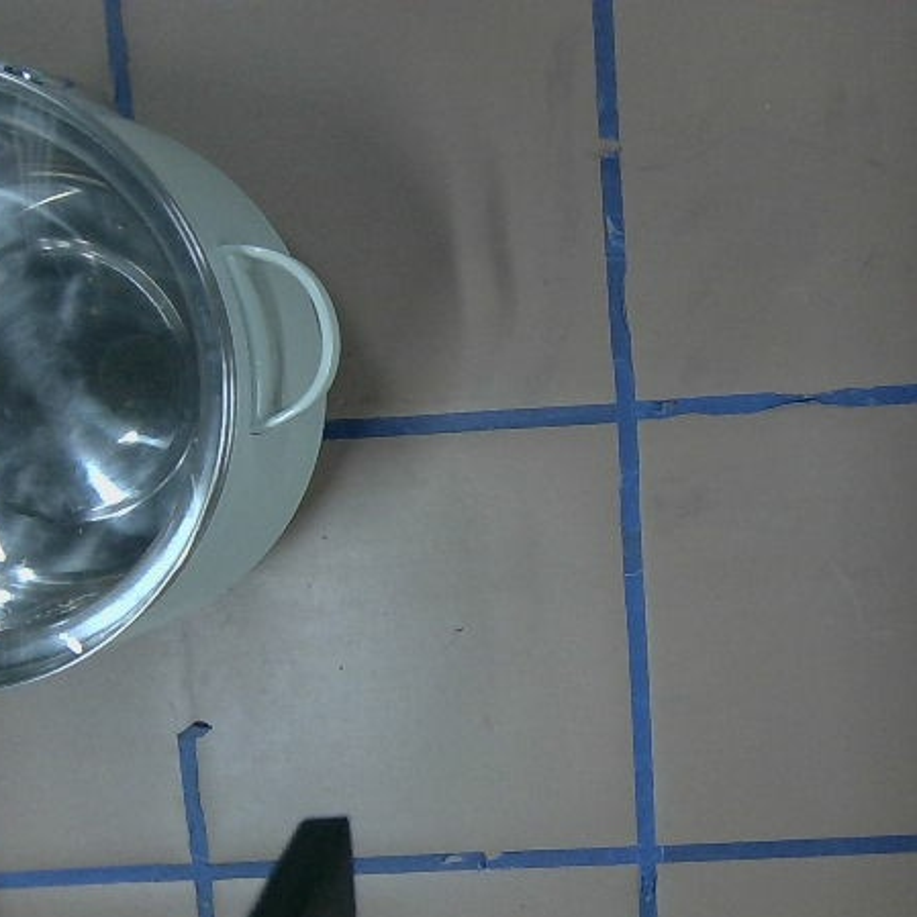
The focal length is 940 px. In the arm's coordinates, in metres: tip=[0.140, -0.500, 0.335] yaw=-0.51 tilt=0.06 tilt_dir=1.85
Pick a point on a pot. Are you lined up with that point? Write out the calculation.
Pot: pixel (258, 511)
Where the gripper would land: (618, 570)
Error right in the picture ≈ -0.155 m
Error up in the picture ≈ 0.039 m
Picture right, in the arm's axes = (cos(yaw), sin(yaw)) = (cos(-0.51), sin(-0.51)) = (0.873, -0.488)
Picture up, in the arm's axes = (-sin(yaw), cos(yaw)) = (0.488, 0.873)
Move = error right × picture right + error up × picture up = -0.155 × (0.873, -0.488) + 0.039 × (0.488, 0.873) = (-0.116, 0.110) m
Goal = tip + move = (0.140, -0.500) + (-0.116, 0.110) = (0.024, -0.390) m
Length of the move = √((-0.116)² + 0.110²) = 0.160 m
Lined up (within 0.02 m)? 0.160 ≥ 0.02, so no
